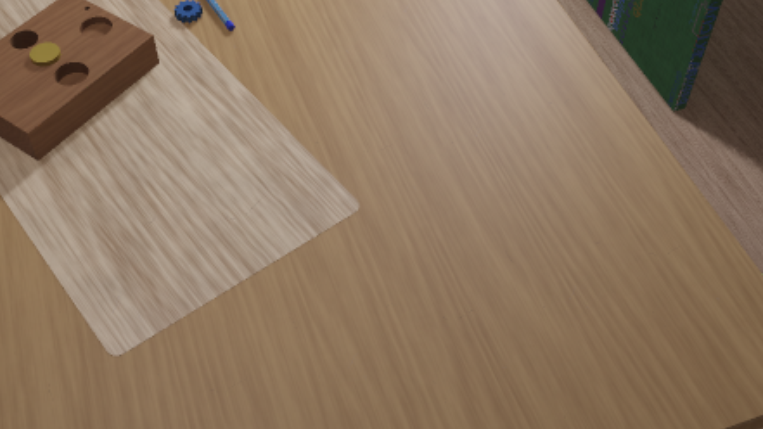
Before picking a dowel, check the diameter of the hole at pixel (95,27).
1.5 in
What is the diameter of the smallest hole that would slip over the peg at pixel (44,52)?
1.3 in
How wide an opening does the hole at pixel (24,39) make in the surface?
1.2 in
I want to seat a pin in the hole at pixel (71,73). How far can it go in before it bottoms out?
0.6 in
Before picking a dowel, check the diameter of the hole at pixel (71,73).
1.5 in
